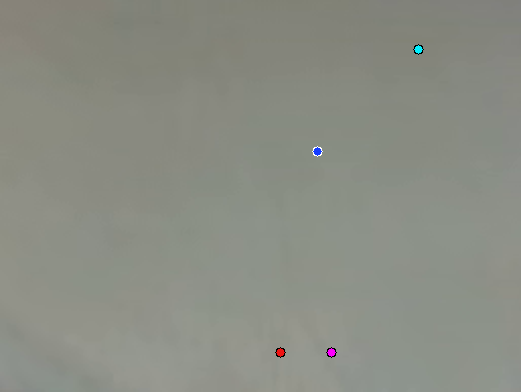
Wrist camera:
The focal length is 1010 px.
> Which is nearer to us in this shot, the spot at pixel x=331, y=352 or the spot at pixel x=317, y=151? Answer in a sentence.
The spot at pixel x=331, y=352 is nearer.
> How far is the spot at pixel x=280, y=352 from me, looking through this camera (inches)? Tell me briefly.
Close to 17.5 inches.
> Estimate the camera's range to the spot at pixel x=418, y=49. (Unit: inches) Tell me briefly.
Approximately 23.9 inches.
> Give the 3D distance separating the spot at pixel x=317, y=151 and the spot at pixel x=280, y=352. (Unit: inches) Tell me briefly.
About 5.2 inches.
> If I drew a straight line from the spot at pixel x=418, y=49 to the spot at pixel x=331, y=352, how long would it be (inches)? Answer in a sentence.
They're about 9.1 inches apart.
